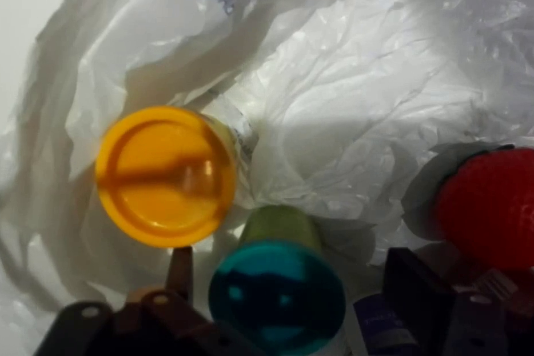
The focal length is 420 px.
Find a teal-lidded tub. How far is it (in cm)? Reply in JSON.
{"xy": [277, 298], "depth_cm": 15.2}
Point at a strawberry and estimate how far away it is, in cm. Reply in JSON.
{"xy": [508, 208], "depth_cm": 14.1}
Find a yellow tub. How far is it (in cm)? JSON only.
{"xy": [165, 177], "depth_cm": 14.5}
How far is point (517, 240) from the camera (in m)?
0.14
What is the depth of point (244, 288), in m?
0.15
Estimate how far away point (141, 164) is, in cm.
14.5
